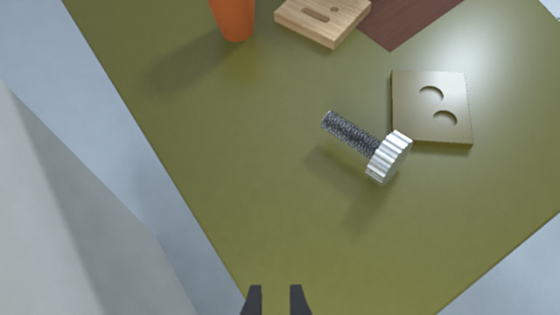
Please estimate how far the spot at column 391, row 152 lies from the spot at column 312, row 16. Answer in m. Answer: ~0.228 m
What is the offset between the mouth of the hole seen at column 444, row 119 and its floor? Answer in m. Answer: ~0.004 m
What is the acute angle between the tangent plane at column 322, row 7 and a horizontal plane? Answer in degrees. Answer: ~0°
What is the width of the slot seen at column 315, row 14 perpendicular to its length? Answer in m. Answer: ~0.010 m
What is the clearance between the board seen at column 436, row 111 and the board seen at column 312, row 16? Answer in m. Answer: ~0.070 m
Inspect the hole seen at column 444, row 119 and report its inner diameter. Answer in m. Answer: ~0.022 m
